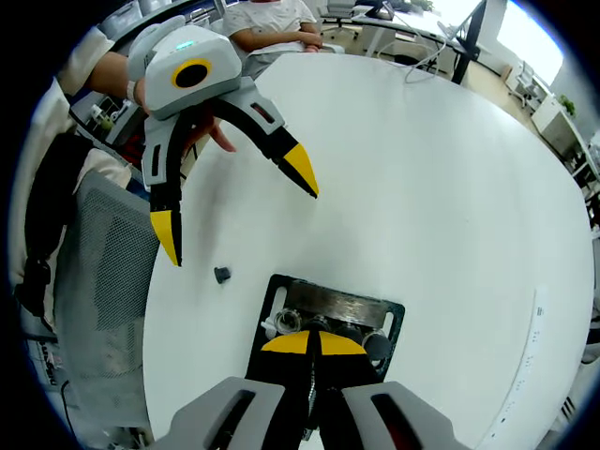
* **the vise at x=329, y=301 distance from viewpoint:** 15cm
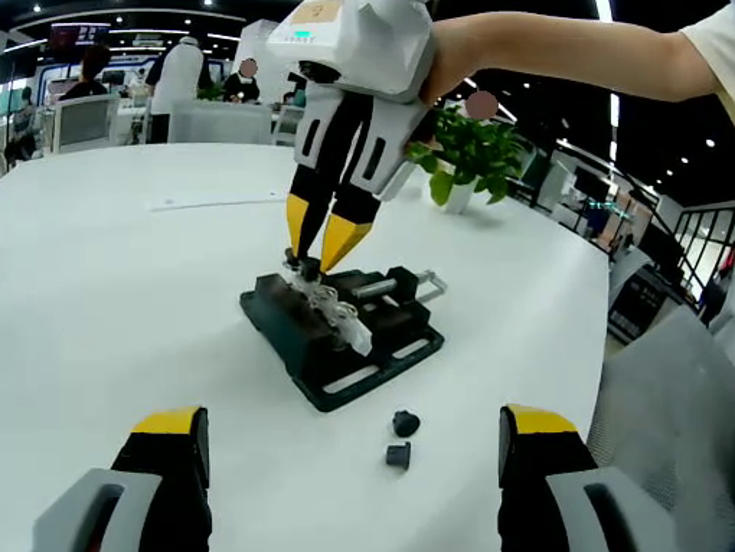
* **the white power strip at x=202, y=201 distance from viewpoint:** 45cm
